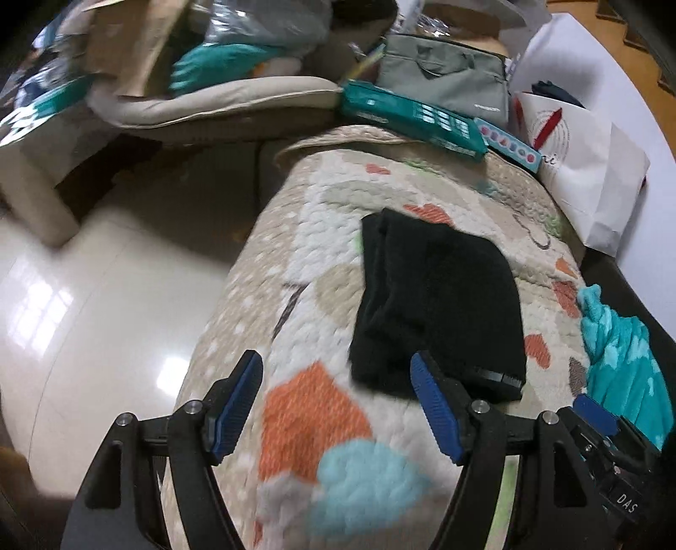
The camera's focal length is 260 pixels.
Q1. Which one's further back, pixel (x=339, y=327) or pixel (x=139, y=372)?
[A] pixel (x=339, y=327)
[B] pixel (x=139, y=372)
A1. B

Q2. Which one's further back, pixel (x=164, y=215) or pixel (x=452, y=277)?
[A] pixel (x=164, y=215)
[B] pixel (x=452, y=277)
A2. A

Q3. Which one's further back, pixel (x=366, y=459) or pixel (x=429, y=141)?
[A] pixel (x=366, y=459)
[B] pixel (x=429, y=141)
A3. B

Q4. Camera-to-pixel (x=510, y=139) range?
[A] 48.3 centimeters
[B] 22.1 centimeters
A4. A

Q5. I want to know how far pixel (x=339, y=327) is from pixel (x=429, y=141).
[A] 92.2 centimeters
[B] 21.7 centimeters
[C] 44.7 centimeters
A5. C

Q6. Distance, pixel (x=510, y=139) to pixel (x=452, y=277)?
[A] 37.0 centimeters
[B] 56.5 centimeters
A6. B

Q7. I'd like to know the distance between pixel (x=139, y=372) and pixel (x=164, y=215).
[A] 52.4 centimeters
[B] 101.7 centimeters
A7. A

